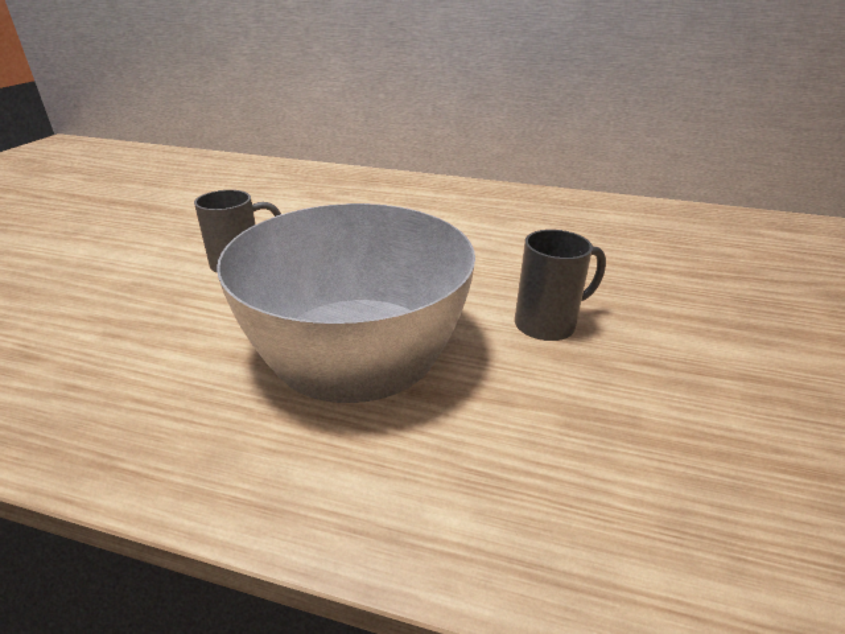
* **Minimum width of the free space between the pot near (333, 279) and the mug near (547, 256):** 0.064 m
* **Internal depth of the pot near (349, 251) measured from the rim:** 0.109 m
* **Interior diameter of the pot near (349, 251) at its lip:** 0.235 m
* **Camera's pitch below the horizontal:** 34 degrees
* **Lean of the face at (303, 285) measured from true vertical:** 21 degrees
